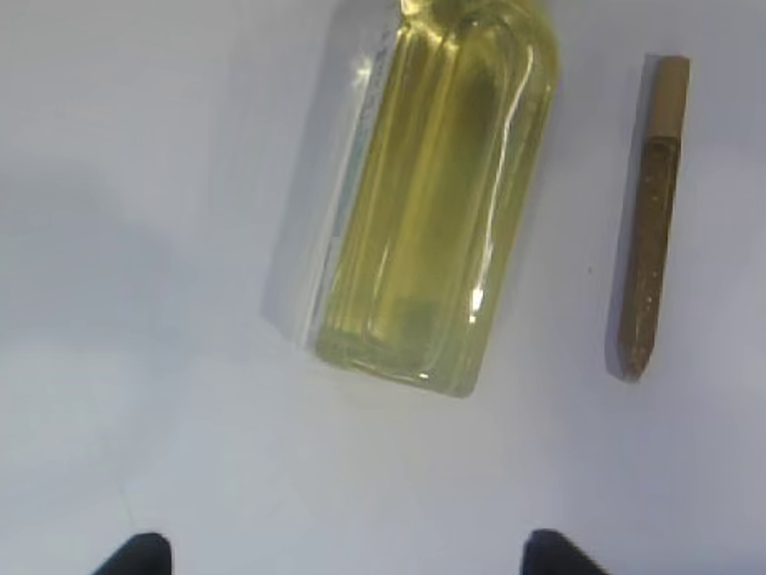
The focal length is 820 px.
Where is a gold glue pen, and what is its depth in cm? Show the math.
Position in the image: (650, 207)
Endpoints: (630, 379), (673, 57)
Size in pixels = sqrt((673 - 630)**2 + (379 - 57)**2) = 325 px
Physical size ~ 12.8 cm
Depth = focal length * physical size / size in pixels = 820 * 12.8 / 325 = 32.3 cm
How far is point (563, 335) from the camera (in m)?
0.341
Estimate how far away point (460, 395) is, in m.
0.298
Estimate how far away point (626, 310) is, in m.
0.336
